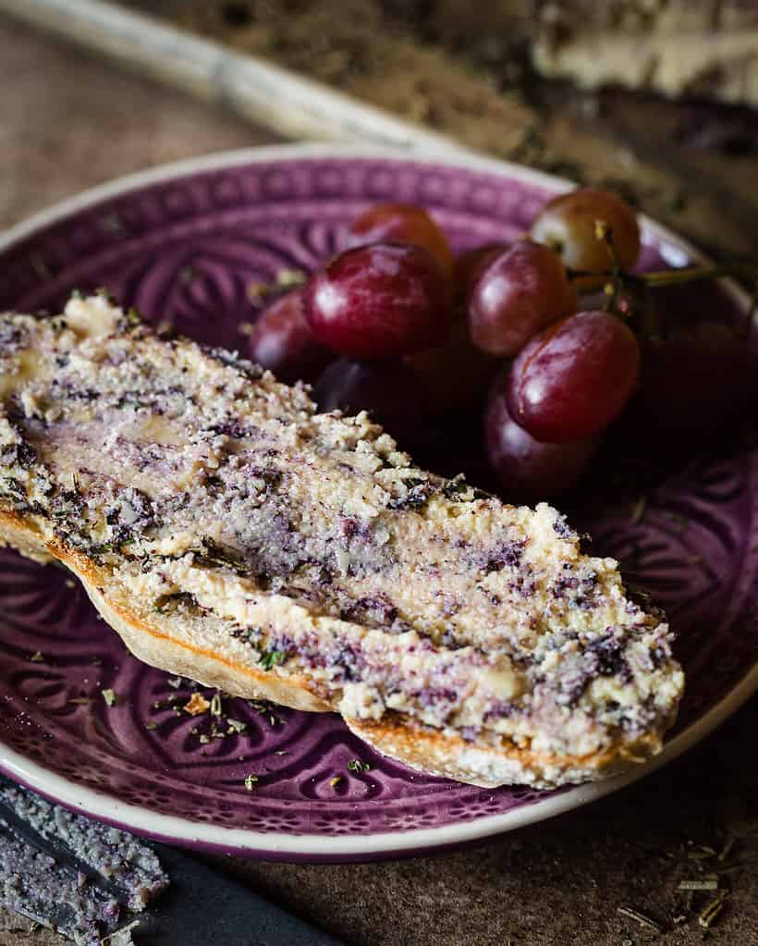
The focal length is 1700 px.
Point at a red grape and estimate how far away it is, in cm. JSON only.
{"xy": [379, 301], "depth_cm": 28.4}
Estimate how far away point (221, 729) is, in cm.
26.9
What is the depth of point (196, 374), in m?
0.285
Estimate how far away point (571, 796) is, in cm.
24.9
